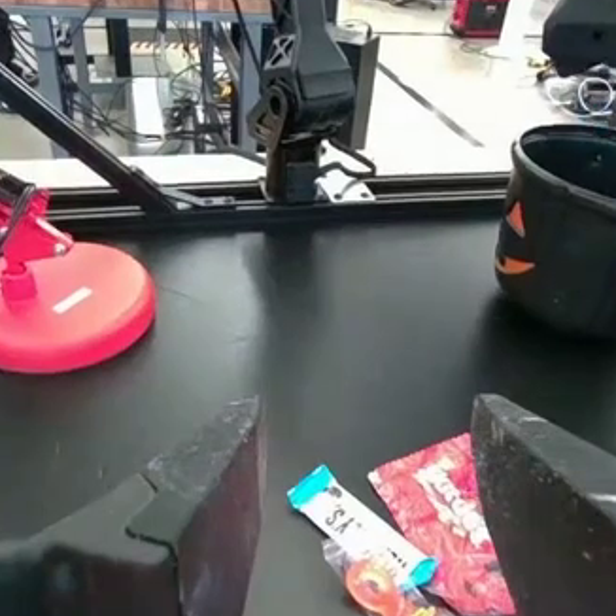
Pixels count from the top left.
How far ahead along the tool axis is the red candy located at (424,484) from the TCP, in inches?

Estimated 8.7 inches.

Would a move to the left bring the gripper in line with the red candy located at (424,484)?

No.

